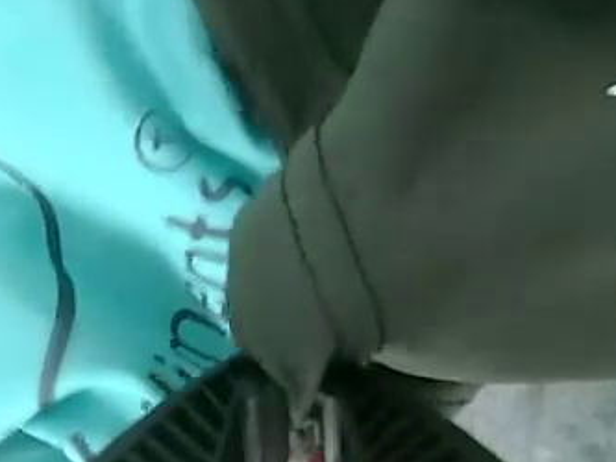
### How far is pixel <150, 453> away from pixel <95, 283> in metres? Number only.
0.056

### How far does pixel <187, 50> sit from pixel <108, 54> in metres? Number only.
0.014

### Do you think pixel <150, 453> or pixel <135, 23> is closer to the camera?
pixel <150, 453>

